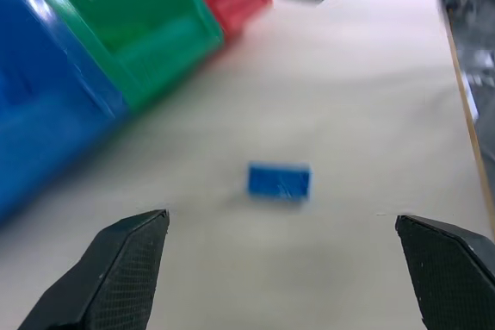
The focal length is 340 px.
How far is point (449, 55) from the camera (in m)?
0.35
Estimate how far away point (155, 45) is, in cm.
22.0
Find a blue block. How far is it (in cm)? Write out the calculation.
Location: (279, 182)
Endpoints: (247, 180), (310, 183)
Apparent size = sqrt((310 - 247)^2 + (183 - 180)^2) = 63 px
Real size: about 3.3 cm
Distance = focal length * real size / apparent size = 340 * 3.3 / 63 = 17.8 cm
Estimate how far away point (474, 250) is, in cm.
7.0
